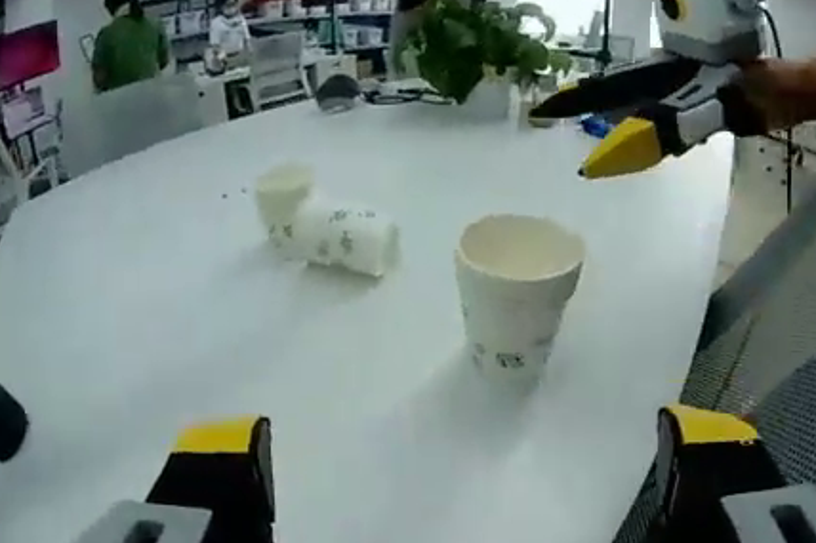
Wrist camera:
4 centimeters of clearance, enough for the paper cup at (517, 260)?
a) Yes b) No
b

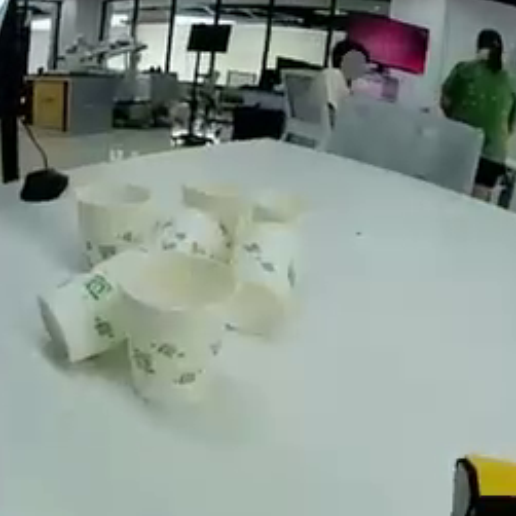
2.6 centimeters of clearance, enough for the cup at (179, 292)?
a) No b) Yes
a

